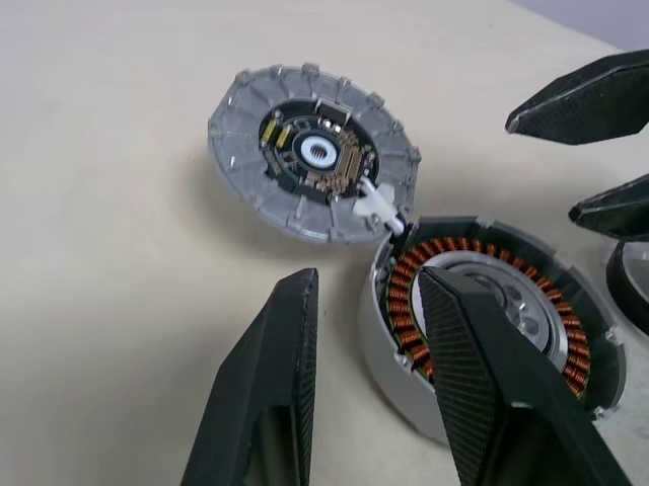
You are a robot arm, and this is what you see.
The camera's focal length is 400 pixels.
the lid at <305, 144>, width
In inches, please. Best guess: 3.4 inches.
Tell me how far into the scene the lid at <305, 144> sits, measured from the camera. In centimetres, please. Roughly 17.0 centimetres.
